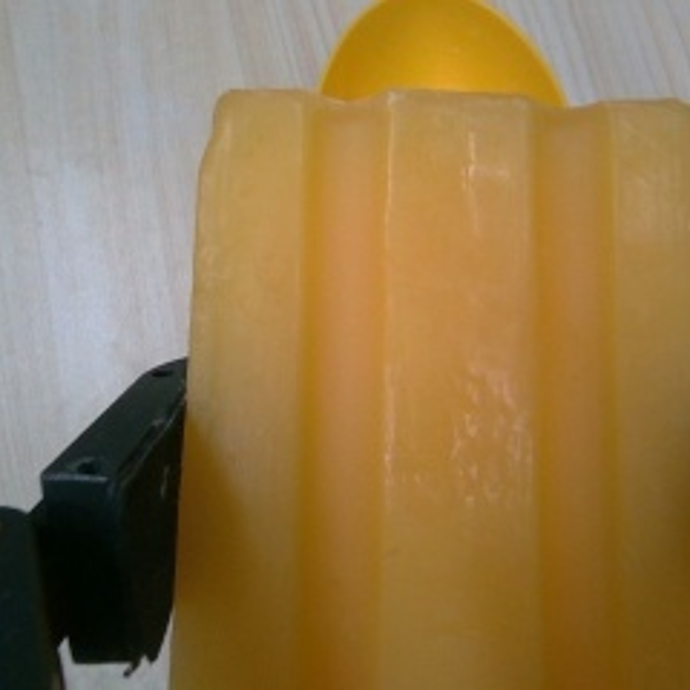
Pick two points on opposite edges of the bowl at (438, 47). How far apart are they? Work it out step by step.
Actual size ~ 5.9 cm
Edges: (335, 48), (540, 53)
Size in pixels = sqrt((540 - 335)**2 + (53 - 48)**2) = 205 px
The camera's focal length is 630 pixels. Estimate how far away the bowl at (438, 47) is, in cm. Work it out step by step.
Depth = focal length * actual size / size in pixels = 630 * 5.9 / 205 = 18.1 cm
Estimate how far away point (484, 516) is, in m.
0.07
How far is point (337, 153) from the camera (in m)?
0.08
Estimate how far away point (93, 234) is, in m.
0.22
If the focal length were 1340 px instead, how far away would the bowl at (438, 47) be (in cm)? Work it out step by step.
Depth = focal length * actual size / size in pixels = 1340 * 5.9 / 205 = 38.6 cm
